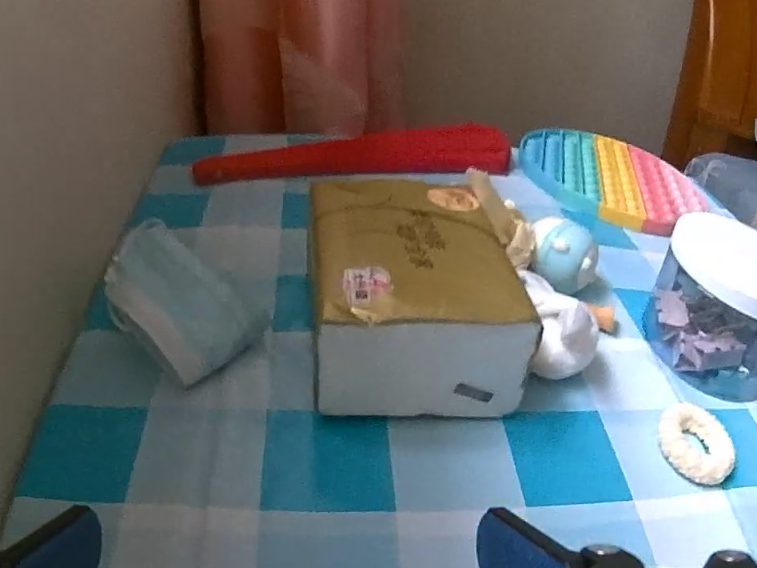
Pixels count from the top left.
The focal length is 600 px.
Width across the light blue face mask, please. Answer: around 5.5 cm
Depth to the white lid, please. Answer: around 26.6 cm
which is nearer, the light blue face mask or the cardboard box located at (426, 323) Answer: the cardboard box
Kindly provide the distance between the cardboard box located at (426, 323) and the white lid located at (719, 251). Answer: around 19.5 cm
